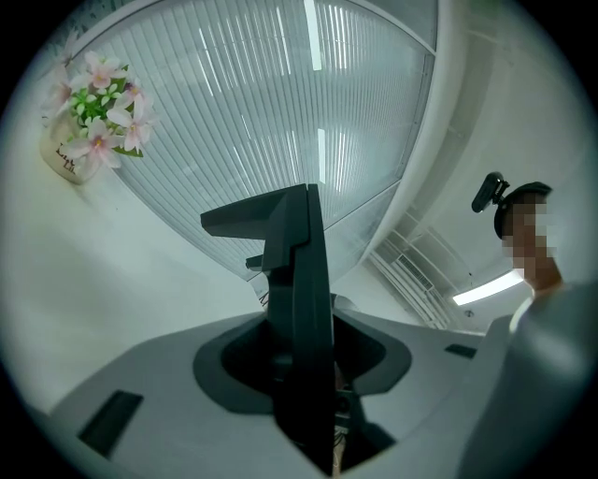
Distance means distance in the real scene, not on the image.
Euclidean point (273, 304)–point (231, 274): 649 millimeters
point (273, 304)/point (192, 273) closer to camera: point (273, 304)
depth to point (370, 264): 2758 millimeters
distance point (239, 249) to point (222, 276): 143 millimeters
point (370, 264) → point (200, 316) length: 3052 millimeters
point (231, 274) z distance from camera: 648 millimeters
